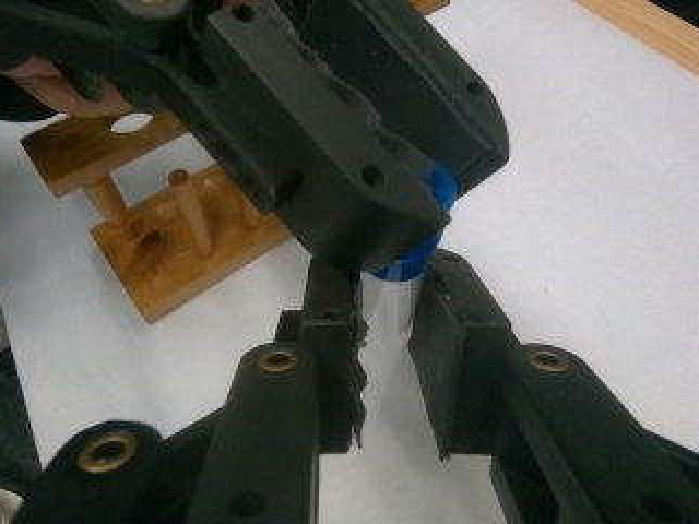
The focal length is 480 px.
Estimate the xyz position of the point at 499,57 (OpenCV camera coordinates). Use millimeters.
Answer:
(120, -164, 382)

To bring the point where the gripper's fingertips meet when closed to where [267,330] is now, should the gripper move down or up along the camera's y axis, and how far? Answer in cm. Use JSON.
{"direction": "down", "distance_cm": 3.0}

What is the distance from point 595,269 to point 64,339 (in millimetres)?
293

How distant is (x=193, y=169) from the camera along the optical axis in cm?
31.0

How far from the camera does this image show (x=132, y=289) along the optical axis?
244mm

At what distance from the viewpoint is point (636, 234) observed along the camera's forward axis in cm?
28.8

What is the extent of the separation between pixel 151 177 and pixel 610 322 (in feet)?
0.939

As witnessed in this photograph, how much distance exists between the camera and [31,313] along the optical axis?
0.251 m

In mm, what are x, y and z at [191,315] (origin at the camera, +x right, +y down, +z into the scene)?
(-85, 29, 252)

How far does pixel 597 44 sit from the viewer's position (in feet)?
1.291

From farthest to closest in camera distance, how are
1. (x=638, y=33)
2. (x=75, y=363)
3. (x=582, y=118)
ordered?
(x=638, y=33)
(x=582, y=118)
(x=75, y=363)

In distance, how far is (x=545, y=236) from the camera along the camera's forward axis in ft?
0.935

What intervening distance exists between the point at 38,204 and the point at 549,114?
351 millimetres

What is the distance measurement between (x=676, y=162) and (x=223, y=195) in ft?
0.976

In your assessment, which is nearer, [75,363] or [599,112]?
[75,363]

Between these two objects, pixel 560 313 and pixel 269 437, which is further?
pixel 560 313

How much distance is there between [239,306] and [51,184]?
0.348 feet

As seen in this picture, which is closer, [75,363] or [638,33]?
[75,363]

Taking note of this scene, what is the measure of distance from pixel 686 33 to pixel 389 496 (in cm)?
48.5

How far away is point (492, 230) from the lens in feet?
0.942

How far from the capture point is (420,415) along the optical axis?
22.6 cm

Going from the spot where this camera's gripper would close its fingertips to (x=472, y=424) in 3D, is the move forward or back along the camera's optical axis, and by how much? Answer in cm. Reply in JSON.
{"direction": "back", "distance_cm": 3.3}

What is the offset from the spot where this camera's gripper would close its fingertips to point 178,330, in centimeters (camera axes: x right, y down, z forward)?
(-9.6, 3.0, 13.5)

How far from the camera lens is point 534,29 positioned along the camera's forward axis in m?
0.404

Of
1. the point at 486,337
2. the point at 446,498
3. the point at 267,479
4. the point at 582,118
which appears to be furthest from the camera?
the point at 582,118

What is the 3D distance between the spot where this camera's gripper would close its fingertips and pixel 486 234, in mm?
190

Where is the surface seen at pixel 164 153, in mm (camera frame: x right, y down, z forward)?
(-125, -73, 317)
